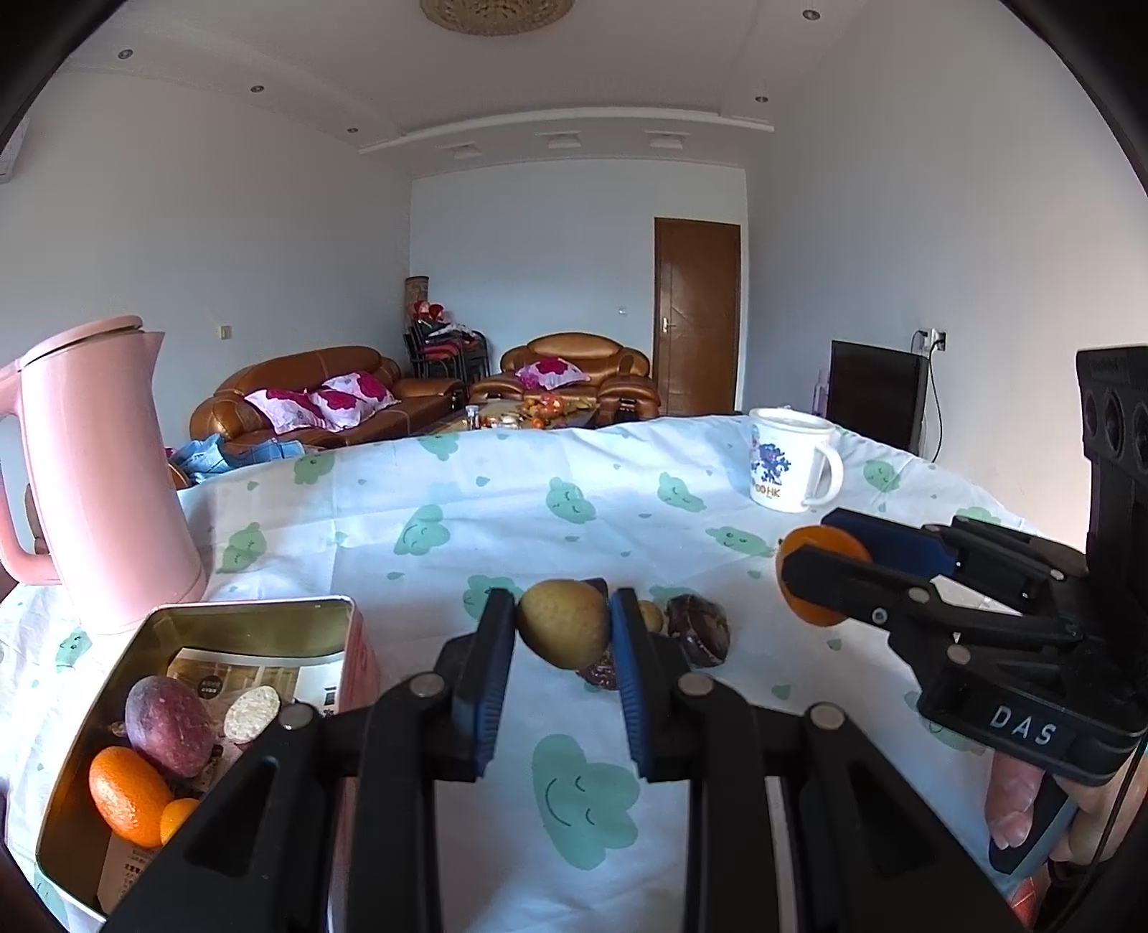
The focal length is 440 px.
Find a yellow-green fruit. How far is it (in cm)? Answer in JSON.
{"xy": [564, 623], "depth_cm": 10.9}
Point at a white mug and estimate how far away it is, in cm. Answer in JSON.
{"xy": [791, 451], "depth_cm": 40.0}
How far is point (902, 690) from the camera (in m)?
0.181
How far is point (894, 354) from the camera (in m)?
1.223
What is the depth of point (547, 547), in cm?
36.0
